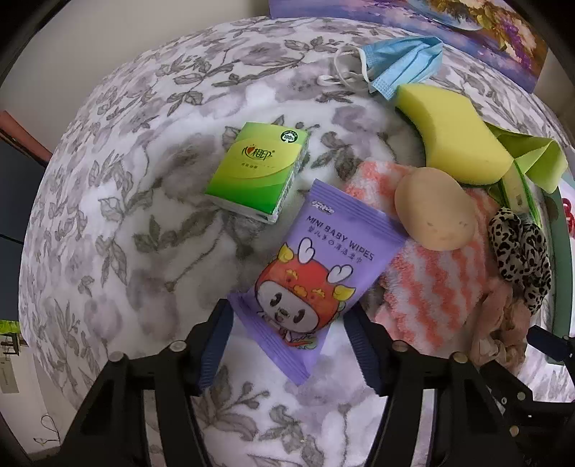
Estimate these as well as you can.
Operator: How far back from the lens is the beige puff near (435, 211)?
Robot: 0.088 metres
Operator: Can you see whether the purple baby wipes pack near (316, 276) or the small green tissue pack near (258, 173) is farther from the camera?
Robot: The small green tissue pack
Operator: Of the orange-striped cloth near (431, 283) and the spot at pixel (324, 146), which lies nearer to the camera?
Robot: The orange-striped cloth near (431, 283)
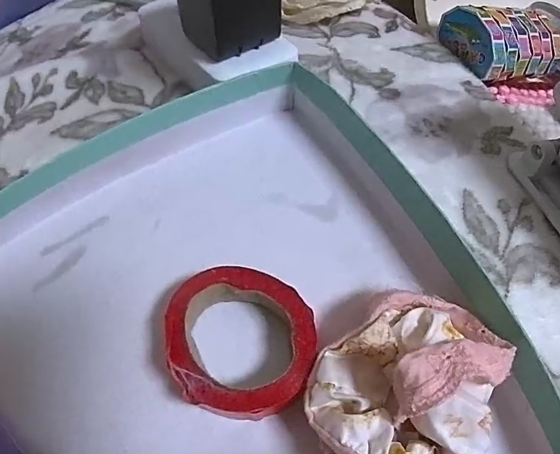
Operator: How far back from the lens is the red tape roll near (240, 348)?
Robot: 0.162 metres
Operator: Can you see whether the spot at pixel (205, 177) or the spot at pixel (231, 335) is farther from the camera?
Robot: The spot at pixel (205, 177)
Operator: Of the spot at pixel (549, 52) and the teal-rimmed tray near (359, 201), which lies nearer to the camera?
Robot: The teal-rimmed tray near (359, 201)
